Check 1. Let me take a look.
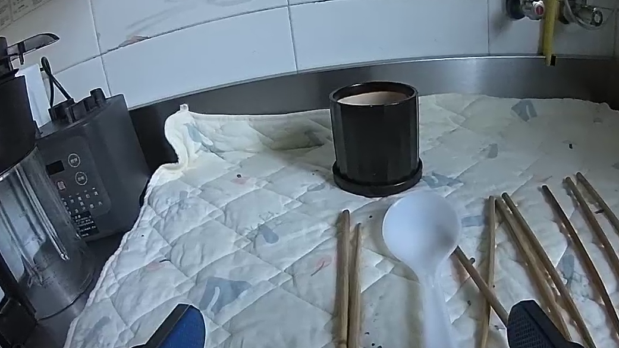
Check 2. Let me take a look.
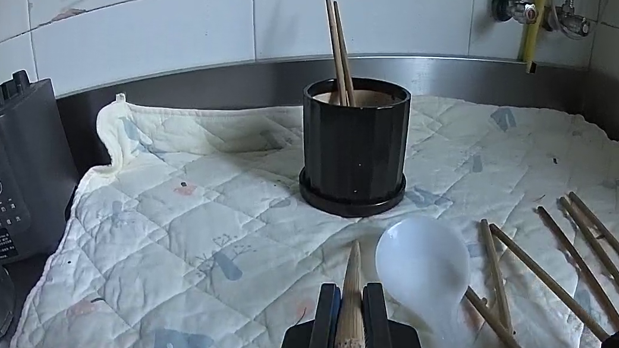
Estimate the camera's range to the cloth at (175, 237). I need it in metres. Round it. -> 0.31 meters
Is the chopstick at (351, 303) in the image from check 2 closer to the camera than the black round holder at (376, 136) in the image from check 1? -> Yes
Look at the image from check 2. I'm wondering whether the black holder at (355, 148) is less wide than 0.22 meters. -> Yes
